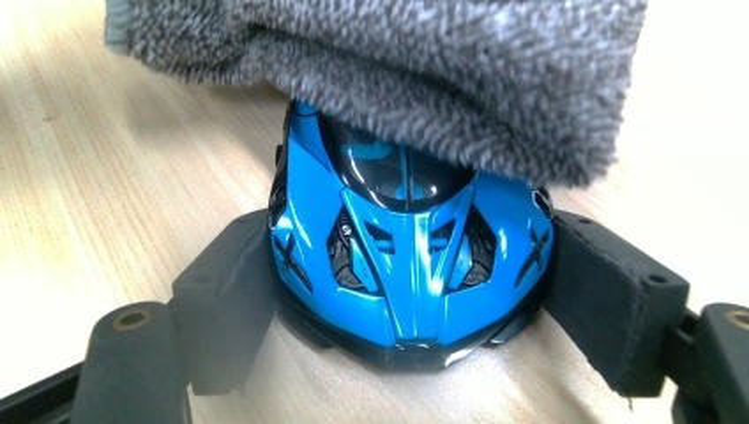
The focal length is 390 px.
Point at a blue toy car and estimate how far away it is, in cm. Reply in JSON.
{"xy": [412, 237], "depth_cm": 7.8}
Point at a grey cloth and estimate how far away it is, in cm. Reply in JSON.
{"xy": [484, 82], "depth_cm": 7.6}
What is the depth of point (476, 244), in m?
0.078
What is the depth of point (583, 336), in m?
0.075
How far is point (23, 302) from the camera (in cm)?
10.4
